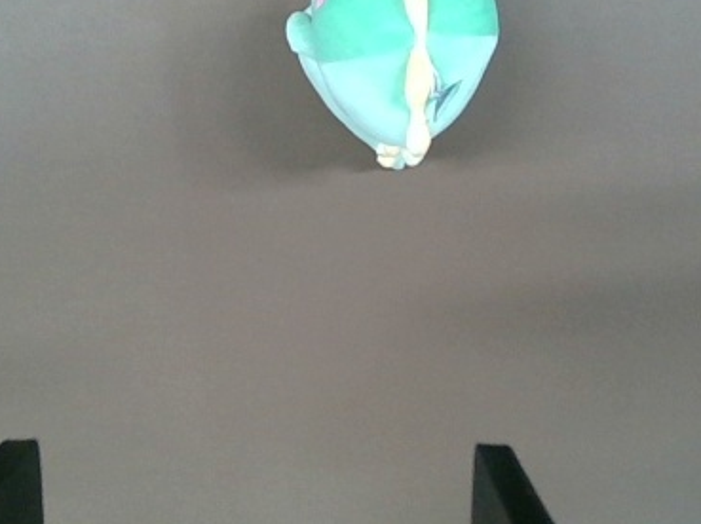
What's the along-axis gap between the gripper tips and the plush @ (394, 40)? 226 mm forward.
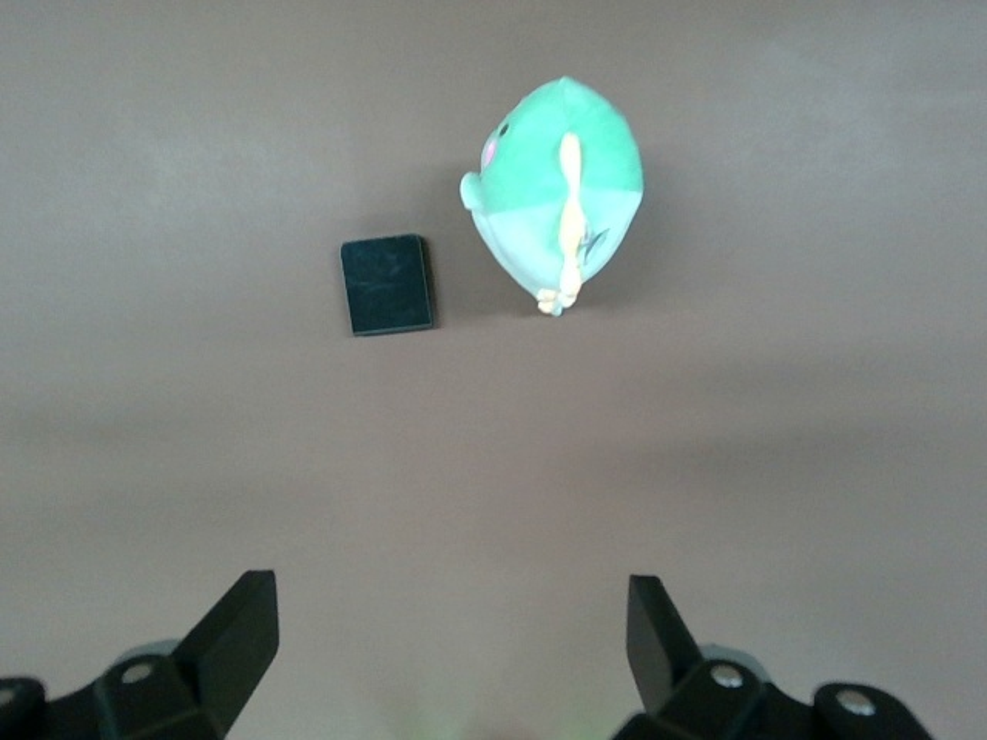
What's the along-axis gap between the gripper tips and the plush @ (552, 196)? 202 mm forward.
